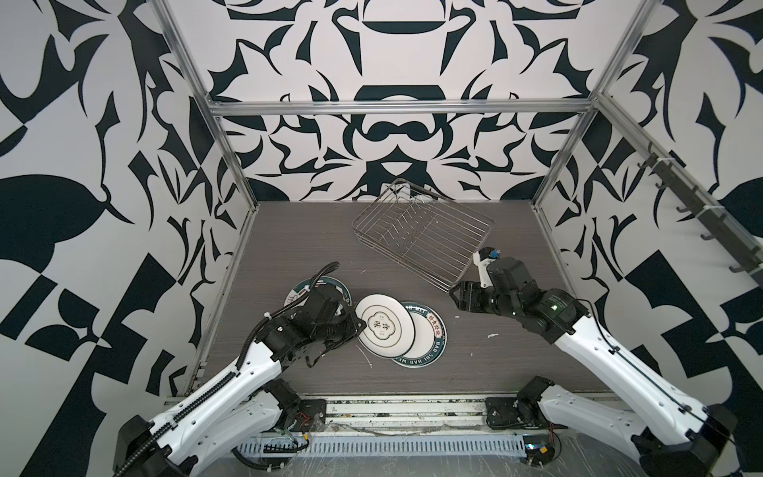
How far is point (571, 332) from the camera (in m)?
0.476
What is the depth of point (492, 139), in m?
1.057
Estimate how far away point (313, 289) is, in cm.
58.6
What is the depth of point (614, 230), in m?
0.874
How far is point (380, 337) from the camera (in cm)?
76.7
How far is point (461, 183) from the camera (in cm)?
121.7
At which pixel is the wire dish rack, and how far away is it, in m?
(436, 237), 1.096 m
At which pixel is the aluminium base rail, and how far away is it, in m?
(365, 417), 0.766 m
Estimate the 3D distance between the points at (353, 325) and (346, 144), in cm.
66.0
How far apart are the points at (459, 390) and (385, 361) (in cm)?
20.8
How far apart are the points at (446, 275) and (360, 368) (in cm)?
39.5
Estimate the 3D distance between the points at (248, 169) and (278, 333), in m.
0.808
